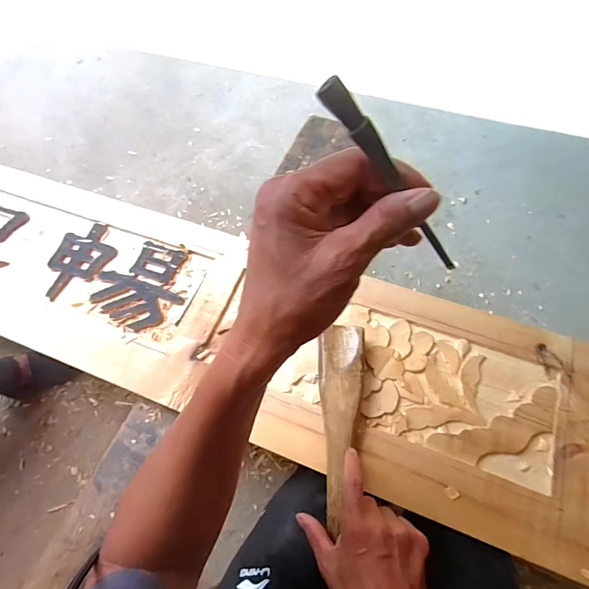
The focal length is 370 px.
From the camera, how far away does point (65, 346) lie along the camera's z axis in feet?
1.915

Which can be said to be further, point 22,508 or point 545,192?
point 545,192

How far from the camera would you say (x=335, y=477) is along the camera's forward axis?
1.467 feet

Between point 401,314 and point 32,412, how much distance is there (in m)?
1.156

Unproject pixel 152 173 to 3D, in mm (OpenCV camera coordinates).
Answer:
(-576, -490, 1510)

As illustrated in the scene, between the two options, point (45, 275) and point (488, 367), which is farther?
point (45, 275)

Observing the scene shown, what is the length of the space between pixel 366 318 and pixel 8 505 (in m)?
1.148

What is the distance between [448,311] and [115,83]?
1963mm

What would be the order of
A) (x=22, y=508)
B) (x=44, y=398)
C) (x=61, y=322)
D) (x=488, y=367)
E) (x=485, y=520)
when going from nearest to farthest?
(x=485, y=520) → (x=488, y=367) → (x=61, y=322) → (x=22, y=508) → (x=44, y=398)

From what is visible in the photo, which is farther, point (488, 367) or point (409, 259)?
point (409, 259)

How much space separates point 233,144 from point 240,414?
4.963 feet

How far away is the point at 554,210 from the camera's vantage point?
1.218m

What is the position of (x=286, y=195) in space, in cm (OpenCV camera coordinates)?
(-0.4, -5.3, 20.0)

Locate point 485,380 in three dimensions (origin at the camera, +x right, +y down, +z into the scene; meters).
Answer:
(0.271, 0.121, 0.529)

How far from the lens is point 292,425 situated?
0.502 metres

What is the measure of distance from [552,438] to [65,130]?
201.4cm

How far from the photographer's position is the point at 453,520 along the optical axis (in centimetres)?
45.2

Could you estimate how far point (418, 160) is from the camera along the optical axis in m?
1.385

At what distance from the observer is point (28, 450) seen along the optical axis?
1.084 m

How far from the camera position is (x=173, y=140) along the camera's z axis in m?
1.612

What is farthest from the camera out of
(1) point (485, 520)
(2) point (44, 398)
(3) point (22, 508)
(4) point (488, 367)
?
(2) point (44, 398)

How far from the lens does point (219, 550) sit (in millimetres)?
924

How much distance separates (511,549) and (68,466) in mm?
1120
